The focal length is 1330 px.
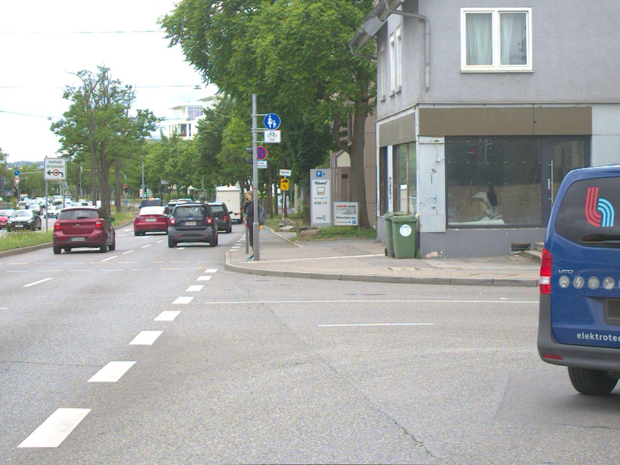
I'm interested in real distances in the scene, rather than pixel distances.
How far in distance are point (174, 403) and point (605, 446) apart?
332 centimetres

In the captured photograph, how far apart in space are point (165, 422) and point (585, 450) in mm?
2861

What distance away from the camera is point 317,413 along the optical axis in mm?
9718

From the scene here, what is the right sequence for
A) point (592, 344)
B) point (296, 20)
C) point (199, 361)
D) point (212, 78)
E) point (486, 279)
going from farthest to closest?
point (212, 78) → point (296, 20) → point (486, 279) → point (199, 361) → point (592, 344)

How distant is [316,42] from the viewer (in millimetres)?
45880

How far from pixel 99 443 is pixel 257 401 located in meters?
2.10

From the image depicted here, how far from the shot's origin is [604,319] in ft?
31.5

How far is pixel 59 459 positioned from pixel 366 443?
75.8 inches

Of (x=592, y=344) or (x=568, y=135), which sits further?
(x=568, y=135)

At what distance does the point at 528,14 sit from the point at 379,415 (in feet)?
75.2

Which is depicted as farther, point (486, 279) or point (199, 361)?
point (486, 279)

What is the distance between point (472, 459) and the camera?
8077 millimetres

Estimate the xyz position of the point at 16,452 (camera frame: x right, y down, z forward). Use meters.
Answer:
(-1.78, 1.33, 8.09)

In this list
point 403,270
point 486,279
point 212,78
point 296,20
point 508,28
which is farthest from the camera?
point 212,78

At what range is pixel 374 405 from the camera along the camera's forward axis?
10159mm

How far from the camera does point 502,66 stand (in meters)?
31.1

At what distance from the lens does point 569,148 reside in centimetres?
3135

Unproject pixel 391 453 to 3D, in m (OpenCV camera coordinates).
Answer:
(0.50, 1.35, 8.18)

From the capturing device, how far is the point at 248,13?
158ft

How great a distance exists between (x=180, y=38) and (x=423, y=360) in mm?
39030

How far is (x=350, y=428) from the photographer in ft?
30.1

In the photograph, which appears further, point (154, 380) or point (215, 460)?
point (154, 380)

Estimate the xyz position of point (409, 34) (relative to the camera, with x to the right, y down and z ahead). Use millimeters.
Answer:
(2666, -5244, 35376)
